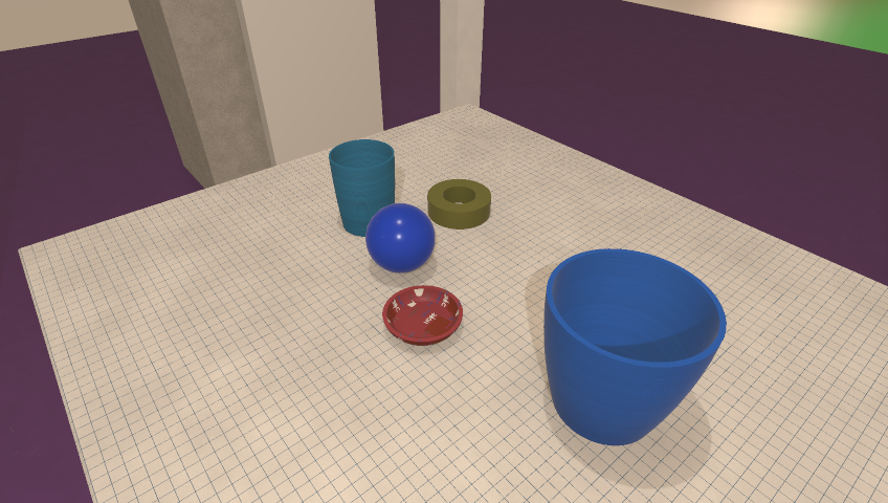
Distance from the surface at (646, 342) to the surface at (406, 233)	18 centimetres
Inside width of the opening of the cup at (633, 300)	9 centimetres
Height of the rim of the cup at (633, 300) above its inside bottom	8 centimetres
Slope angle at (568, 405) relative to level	78°
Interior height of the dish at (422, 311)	1 centimetre
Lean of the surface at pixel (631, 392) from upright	5°
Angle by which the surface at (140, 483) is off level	0°
